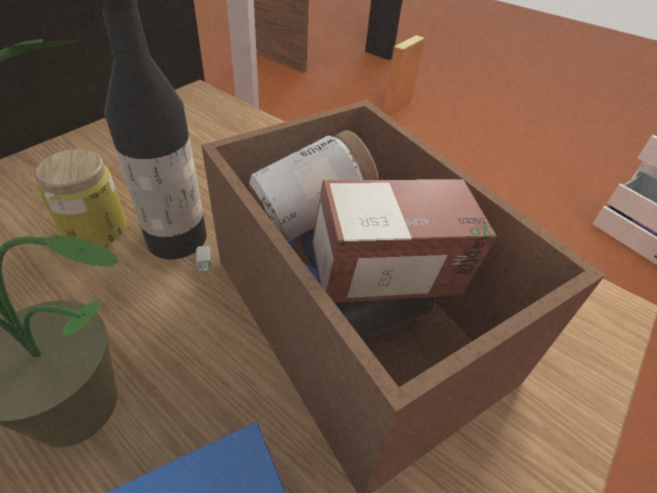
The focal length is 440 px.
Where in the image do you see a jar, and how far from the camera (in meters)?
(303, 176), 0.375 meters

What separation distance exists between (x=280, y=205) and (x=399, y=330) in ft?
0.678

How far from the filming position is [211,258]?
53.7 cm

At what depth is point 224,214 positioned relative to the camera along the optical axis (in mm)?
433

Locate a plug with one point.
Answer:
(203, 258)

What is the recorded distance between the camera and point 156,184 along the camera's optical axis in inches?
17.80

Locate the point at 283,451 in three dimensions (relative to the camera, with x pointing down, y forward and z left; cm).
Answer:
(17.9, 39.5, 4.0)

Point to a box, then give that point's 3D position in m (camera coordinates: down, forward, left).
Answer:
(398, 238), at (-0.006, 0.318, -0.050)

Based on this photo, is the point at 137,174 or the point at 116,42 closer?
the point at 116,42

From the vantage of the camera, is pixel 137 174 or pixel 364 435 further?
pixel 137 174

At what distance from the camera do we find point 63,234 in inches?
20.36

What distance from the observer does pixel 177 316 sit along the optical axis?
18.94 inches

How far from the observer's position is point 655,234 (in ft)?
6.315

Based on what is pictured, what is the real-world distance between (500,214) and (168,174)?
32.7cm

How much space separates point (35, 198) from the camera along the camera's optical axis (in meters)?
0.596

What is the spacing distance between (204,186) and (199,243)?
0.125 m

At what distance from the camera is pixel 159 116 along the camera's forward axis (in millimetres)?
406

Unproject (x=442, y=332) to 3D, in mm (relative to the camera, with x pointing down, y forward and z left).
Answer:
(93, 487, -124)

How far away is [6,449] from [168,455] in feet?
0.455
